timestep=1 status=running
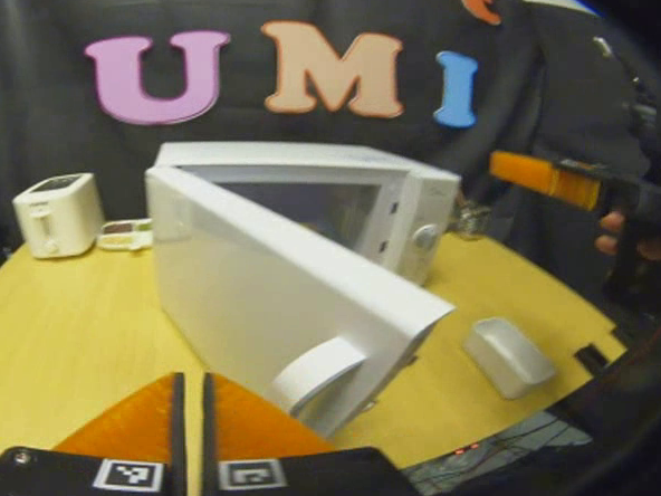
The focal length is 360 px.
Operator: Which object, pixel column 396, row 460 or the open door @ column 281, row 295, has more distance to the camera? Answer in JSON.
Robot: {"result": "pixel column 396, row 460"}
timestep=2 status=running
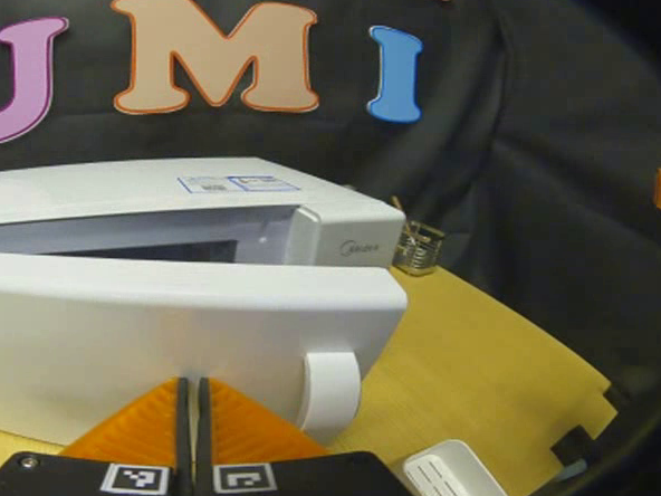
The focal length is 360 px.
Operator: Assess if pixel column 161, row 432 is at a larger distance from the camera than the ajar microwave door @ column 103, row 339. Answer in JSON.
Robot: {"result": false}
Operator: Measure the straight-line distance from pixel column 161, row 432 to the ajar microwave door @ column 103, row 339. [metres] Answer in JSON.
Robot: {"result_m": 0.053}
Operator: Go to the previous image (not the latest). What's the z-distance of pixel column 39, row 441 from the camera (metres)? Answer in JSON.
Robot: {"result_m": 0.197}
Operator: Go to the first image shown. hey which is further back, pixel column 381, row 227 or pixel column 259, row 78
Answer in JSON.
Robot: {"result": "pixel column 259, row 78"}
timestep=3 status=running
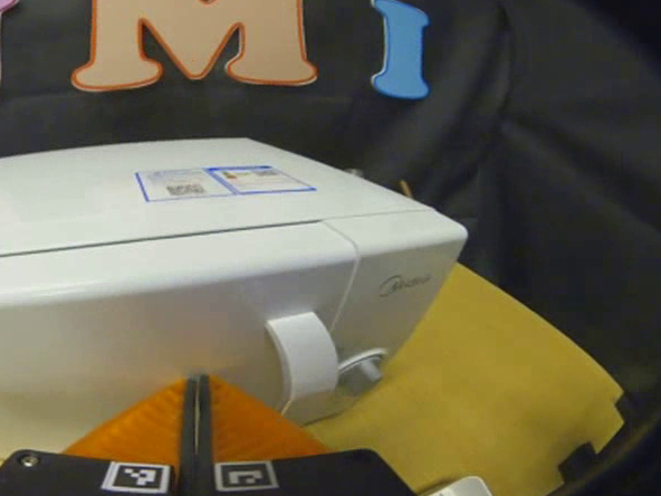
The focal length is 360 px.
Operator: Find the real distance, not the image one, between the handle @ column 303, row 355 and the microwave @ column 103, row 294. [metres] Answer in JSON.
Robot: {"result_m": 0.081}
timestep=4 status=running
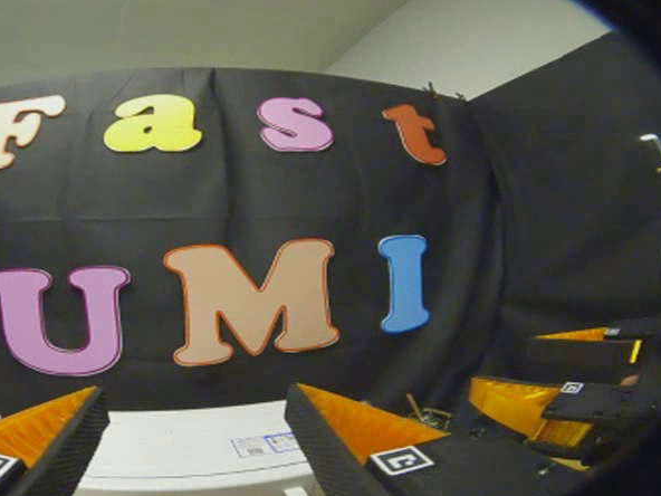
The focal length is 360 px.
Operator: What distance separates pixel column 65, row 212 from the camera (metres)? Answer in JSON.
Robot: {"result_m": 0.532}
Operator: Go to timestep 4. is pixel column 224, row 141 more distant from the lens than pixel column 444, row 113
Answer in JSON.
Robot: {"result": false}
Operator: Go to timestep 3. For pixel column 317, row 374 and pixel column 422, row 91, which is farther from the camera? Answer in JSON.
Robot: {"result": "pixel column 422, row 91"}
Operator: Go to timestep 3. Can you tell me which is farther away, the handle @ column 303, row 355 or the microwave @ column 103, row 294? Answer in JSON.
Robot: {"result": "handle"}
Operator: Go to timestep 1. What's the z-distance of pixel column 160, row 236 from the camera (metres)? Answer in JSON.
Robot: {"result_m": 0.357}
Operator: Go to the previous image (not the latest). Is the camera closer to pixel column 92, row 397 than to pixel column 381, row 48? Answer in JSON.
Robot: {"result": true}
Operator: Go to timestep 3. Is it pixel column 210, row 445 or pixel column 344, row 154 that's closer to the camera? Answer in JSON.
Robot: {"result": "pixel column 210, row 445"}
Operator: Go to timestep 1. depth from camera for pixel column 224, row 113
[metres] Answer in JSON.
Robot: {"result_m": 0.705}
